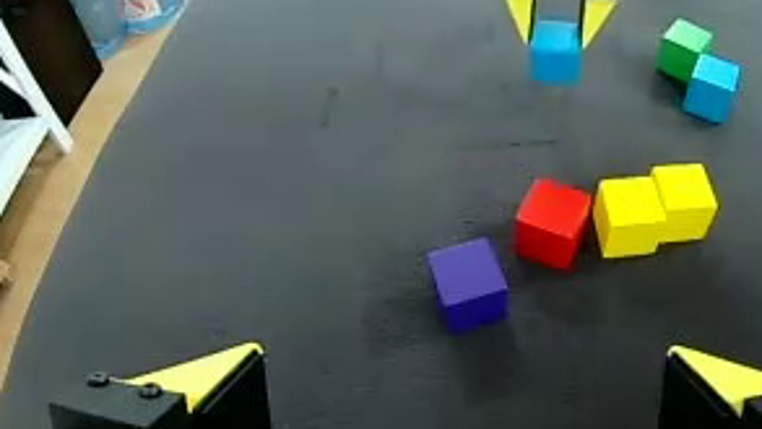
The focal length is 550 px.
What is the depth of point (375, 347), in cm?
25.5
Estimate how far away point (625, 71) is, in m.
0.385
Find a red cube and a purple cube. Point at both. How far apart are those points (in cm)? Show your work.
Red cube: at (555, 209), depth ≈ 27.1 cm
Purple cube: at (469, 274), depth ≈ 24.8 cm
Gap across the image ≈ 5.1 cm
Depth gap = 27.1 − 24.8 = 2.3 cm
Total distance = √(gap across the image² + depth gap²) = √(5.1² + 2.3²) = 5.6 cm
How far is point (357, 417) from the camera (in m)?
0.230
